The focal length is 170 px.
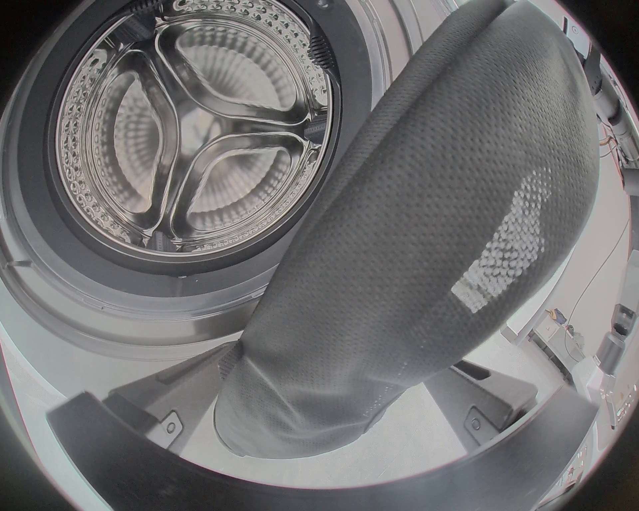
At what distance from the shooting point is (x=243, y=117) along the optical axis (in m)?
0.27

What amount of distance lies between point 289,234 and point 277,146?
0.939 ft

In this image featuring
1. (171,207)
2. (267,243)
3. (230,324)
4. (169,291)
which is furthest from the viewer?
(171,207)

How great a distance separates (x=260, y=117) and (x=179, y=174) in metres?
0.20

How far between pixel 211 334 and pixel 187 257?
0.10 meters

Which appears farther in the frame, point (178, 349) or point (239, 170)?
point (239, 170)

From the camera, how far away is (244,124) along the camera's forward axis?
0.28 metres

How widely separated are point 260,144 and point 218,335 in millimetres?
380

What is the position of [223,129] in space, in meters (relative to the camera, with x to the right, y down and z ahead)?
(-0.186, -0.244, 0.262)

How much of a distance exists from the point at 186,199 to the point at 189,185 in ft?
0.11

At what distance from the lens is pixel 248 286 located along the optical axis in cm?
16.3

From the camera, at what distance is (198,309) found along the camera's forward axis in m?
0.14

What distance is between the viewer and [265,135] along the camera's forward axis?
1.071 feet

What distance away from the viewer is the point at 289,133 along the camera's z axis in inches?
14.07

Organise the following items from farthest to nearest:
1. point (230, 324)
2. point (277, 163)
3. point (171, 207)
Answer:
point (277, 163) > point (171, 207) > point (230, 324)

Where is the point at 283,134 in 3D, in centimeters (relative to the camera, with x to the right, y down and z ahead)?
(-8.5, -28.5, 35.2)

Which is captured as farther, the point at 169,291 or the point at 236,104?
the point at 236,104

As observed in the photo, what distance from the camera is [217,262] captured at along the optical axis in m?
0.19

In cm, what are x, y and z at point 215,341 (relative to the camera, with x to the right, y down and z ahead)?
(-12.0, 10.0, 16.8)

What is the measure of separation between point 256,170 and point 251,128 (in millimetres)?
104

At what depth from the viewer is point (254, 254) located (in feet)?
0.67

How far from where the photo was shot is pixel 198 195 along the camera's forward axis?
0.33 m

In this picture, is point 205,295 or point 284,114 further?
point 284,114
